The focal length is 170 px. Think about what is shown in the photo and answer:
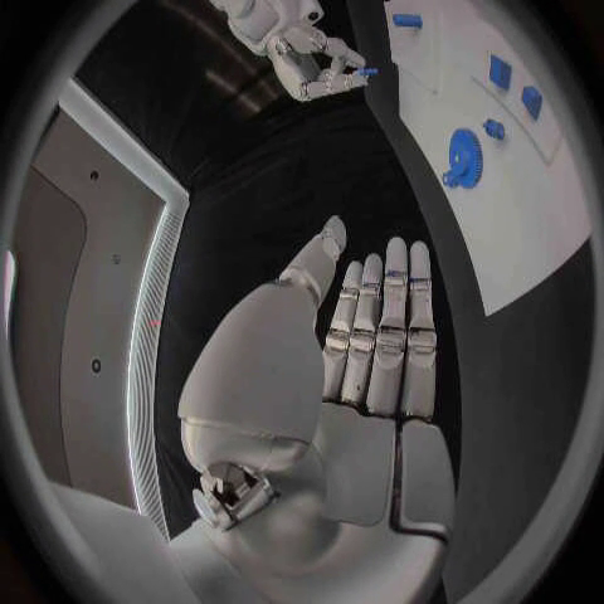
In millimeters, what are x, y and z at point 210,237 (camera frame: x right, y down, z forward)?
(-694, -387, 1121)

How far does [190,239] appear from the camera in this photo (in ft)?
4.116

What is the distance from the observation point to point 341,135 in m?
0.835

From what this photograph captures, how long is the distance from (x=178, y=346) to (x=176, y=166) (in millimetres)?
1420

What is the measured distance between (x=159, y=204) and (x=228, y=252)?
1.076m

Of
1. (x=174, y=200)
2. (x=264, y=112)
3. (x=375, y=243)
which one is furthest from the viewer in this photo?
(x=174, y=200)

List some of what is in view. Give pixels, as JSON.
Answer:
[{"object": "peg", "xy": [368, 71]}, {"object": "gear", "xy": [463, 159]}, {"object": "board", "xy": [542, 240]}]

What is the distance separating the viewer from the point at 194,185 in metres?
1.448

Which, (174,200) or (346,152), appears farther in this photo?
(174,200)

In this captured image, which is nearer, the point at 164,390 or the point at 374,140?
the point at 374,140

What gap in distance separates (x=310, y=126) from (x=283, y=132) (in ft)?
0.713

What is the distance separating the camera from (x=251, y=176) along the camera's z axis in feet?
3.494

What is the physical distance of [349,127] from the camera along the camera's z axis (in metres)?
0.827

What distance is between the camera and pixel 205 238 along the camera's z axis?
1147mm

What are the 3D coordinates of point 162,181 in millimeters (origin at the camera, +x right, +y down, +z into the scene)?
(-1419, -969, 1197)

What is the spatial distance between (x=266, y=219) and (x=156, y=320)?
1284mm

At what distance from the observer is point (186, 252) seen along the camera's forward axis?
1244 mm

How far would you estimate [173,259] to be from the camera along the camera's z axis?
1.346 meters
